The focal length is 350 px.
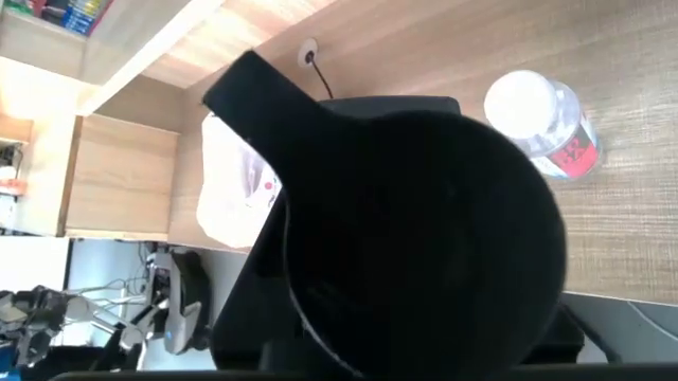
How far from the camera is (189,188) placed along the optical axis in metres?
0.975

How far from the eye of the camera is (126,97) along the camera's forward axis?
3.087ft

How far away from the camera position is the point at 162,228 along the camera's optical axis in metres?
1.017

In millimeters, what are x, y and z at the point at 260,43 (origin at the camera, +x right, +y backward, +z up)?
(-178, -786, 335)

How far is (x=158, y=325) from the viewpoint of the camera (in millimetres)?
2224

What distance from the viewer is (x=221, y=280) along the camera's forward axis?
83.41 inches

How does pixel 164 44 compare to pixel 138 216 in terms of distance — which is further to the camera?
pixel 138 216

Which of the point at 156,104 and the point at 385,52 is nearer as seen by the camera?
the point at 385,52

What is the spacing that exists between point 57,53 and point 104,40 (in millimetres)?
212

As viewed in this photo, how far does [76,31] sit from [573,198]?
1.138 metres

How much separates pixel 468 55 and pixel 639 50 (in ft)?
0.573

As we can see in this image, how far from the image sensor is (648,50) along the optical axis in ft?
1.064

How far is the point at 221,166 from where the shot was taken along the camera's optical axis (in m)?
0.740

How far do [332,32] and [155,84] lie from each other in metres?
0.620

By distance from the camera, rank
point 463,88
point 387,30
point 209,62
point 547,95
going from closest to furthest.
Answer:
1. point 547,95
2. point 463,88
3. point 387,30
4. point 209,62

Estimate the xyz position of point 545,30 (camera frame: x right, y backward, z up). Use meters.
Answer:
(0.235, -0.389, 0.183)

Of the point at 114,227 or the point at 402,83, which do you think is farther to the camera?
the point at 114,227

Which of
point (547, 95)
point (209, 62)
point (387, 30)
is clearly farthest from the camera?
point (209, 62)

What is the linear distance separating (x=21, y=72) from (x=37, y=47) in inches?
3.01

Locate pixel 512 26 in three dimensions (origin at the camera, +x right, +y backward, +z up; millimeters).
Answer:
(212, -417, 199)

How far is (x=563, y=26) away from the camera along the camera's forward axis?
1.237ft

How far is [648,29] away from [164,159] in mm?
1073

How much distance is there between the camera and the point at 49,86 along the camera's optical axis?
0.924m
